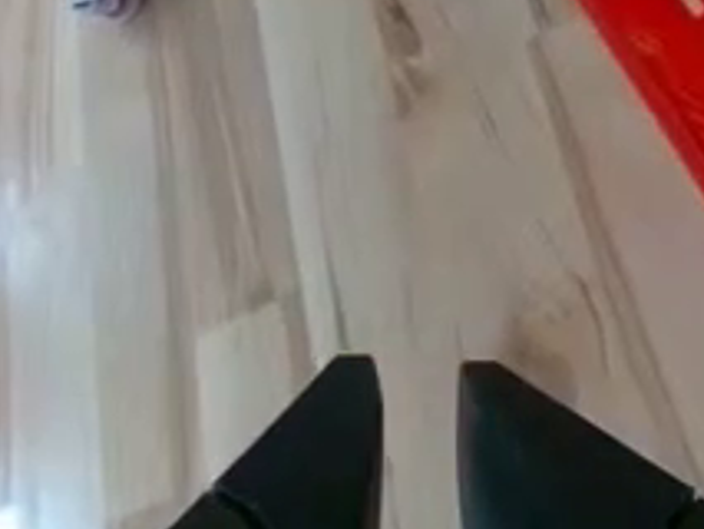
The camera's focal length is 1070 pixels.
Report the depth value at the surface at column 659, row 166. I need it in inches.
10.8 inches

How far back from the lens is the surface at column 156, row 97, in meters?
0.398 meters

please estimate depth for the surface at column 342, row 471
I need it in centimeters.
8.0 centimeters

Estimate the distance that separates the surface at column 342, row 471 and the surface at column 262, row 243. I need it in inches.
10.5 inches

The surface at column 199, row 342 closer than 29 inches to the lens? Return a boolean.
True

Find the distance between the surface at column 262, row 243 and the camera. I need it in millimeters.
345 millimeters

